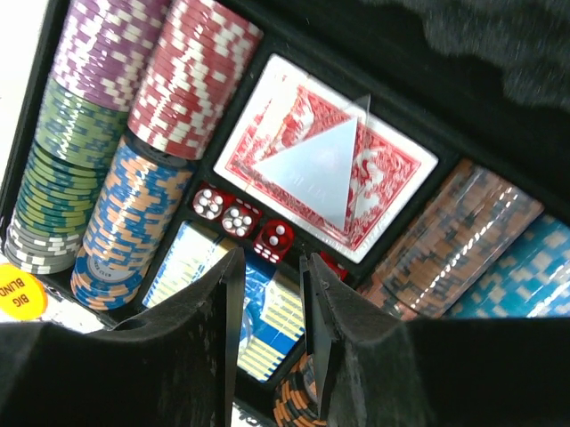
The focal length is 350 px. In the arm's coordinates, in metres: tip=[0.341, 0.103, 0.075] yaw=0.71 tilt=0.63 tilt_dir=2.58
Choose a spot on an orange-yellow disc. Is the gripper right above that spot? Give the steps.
Orange-yellow disc: pixel (22, 294)
Spot straight below the gripper: (292, 232)
Gap right in the image ~ -0.216 m
Gap up in the image ~ -0.067 m
Image right, in the arm's axes = (cos(yaw), sin(yaw)) = (cos(0.71), sin(0.71)) = (0.758, 0.652)
Image up, in the arm's axes = (-sin(yaw), cos(yaw)) = (-0.652, 0.758)
Move = gap right * image right + gap up * image up = -0.216 * (0.758, 0.652) + (-0.067) * (-0.652, 0.758) = (-0.120, -0.192) m
Target = tip + move = (0.341, 0.103) + (-0.120, -0.192) = (0.221, -0.089) m
Length of the move = sqrt((-0.120)**2 + (-0.192)**2) = 0.226 m
Lined up (within 0.02 m)? 0.226 >= 0.02, so no
